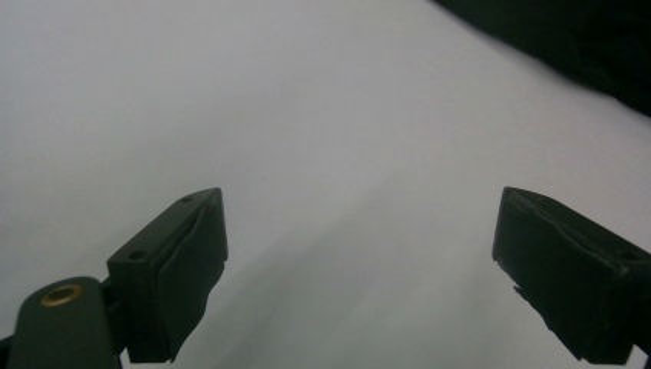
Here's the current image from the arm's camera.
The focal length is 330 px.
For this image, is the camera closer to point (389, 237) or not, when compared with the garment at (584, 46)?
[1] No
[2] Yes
[2] Yes

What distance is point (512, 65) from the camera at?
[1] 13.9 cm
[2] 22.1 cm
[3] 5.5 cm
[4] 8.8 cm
[2] 22.1 cm

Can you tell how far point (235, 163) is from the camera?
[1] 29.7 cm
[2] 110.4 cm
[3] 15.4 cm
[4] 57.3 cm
[3] 15.4 cm

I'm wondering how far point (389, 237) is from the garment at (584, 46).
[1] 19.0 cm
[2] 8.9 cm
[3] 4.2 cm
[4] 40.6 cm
[1] 19.0 cm

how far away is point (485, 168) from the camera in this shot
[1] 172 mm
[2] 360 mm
[1] 172 mm

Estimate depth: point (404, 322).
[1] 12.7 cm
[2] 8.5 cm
[1] 12.7 cm

